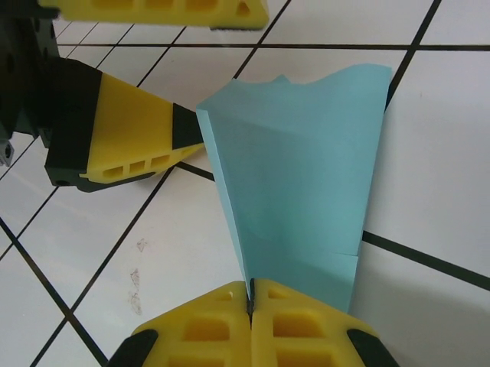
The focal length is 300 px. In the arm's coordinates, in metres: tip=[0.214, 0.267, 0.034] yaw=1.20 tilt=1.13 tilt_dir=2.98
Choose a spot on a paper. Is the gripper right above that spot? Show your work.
Paper: at (298, 168)
Going straight down, the gripper lands at: (281, 315)
Offset right in the picture ~ 0.016 m
Offset up in the picture ~ 0.061 m
Picture right, in the arm's axes = (cos(yaw), sin(yaw)) = (cos(1.20), sin(1.20)) = (0.362, 0.932)
Picture up, in the arm's axes = (-sin(yaw), cos(yaw)) = (-0.932, 0.362)
Move = offset right * picture right + offset up * picture up = 0.016 * (0.362, 0.932) + 0.061 * (-0.932, 0.362) = (-0.051, 0.037) m
New position = tip + move = (0.214, 0.267) + (-0.051, 0.037) = (0.163, 0.304) m
Distance to move = sqrt((-0.051)**2 + 0.037**2) = 0.063 m
Lined up (within 0.02 m)? 0.063 >= 0.02, so no
